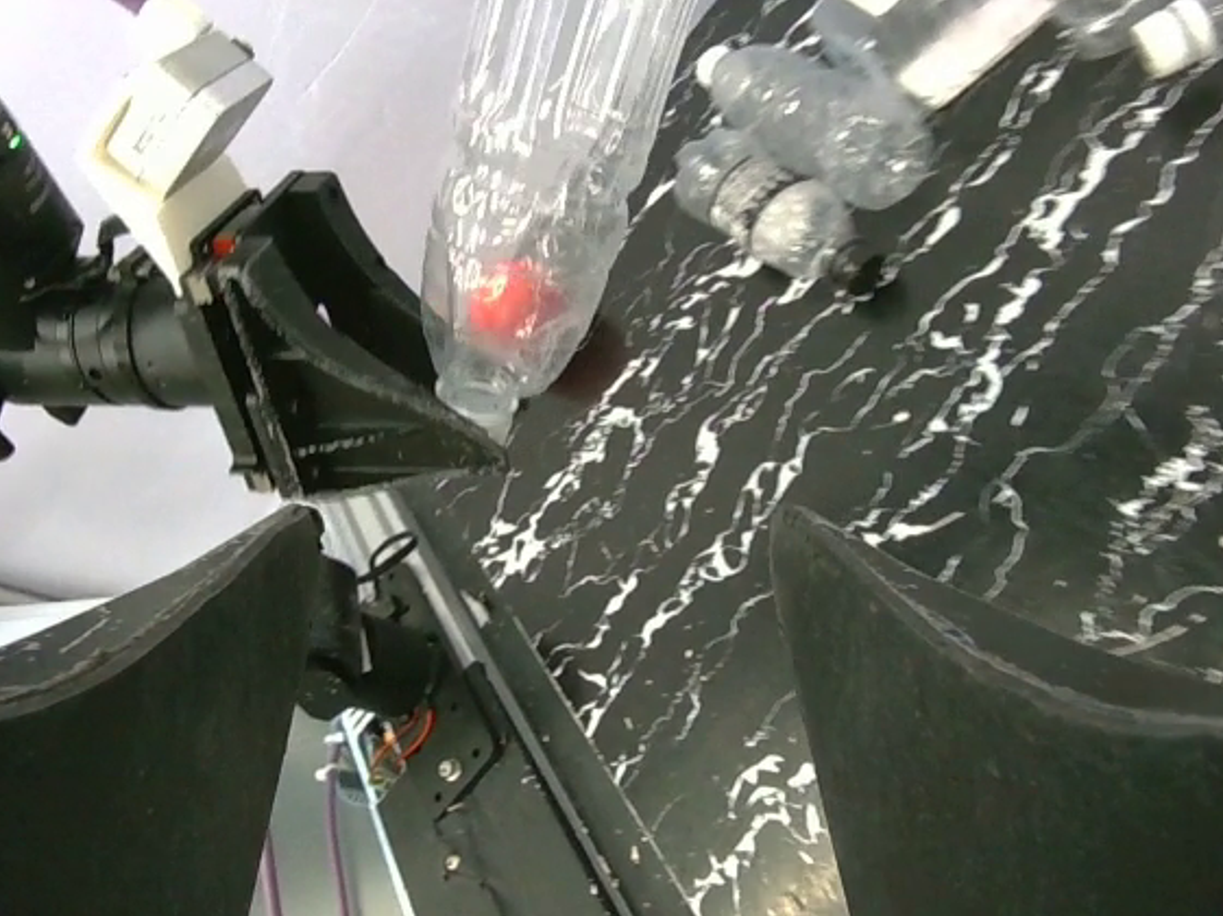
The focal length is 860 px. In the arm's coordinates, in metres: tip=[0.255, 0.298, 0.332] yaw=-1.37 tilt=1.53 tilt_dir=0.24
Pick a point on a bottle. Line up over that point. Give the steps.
Bottle: at (827, 125)
Spot straight below the gripper: (1050, 823)
Offset right in the picture: about 0.018 m (measured parallel to the ground, though from here the point appears left of the landing spot)
Offset up in the picture: about 0.368 m
Picture right, in the arm's axes = (cos(yaw), sin(yaw)) = (cos(-1.37), sin(-1.37)) = (0.199, -0.980)
Picture up, in the arm's axes = (-sin(yaw), cos(yaw)) = (0.980, 0.199)
Move = offset right * picture right + offset up * picture up = 0.018 * (0.199, -0.980) + 0.368 * (0.980, 0.199) = (0.364, 0.056) m
Goal = tip + move = (0.255, 0.298) + (0.364, 0.056) = (0.619, 0.354) m
Length of the move = sqrt(0.364^2 + 0.056^2) = 0.368 m
Already lined up (within 0.02 m)? 0.368 >= 0.02, so no
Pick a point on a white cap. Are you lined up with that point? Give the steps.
White cap: at (1176, 38)
Spot straight below the gripper: (1050, 823)
Offset right in the picture: about 0.177 m
Offset up in the picture: about 0.313 m
Picture right, in the arm's axes = (cos(yaw), sin(yaw)) = (cos(-1.37), sin(-1.37)) = (0.199, -0.980)
Picture up, in the arm's axes = (-sin(yaw), cos(yaw)) = (0.980, 0.199)
Move = offset right * picture right + offset up * picture up = 0.177 * (0.199, -0.980) + 0.313 * (0.980, 0.199) = (0.342, -0.111) m
Goal = tip + move = (0.255, 0.298) + (0.342, -0.111) = (0.597, 0.187) m
Length of the move = sqrt(0.342^2 + (-0.111)^2) = 0.360 m
Lined up (within 0.02 m)? 0.360 >= 0.02, so no
